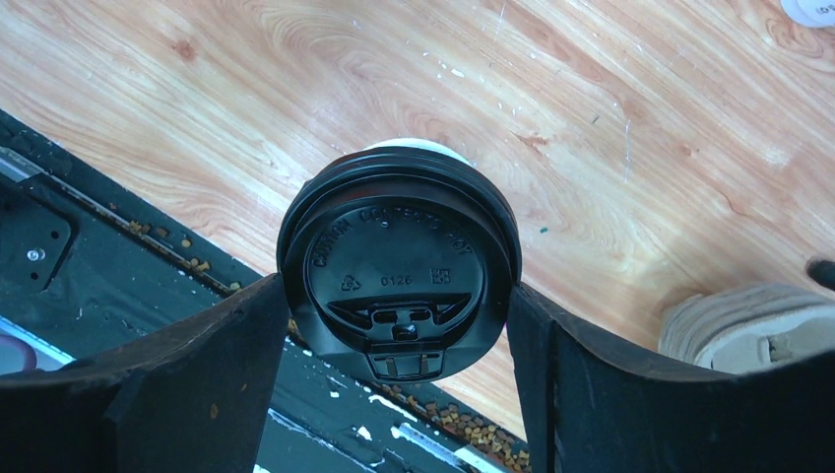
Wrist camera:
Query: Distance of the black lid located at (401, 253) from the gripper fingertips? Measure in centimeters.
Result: 2.1
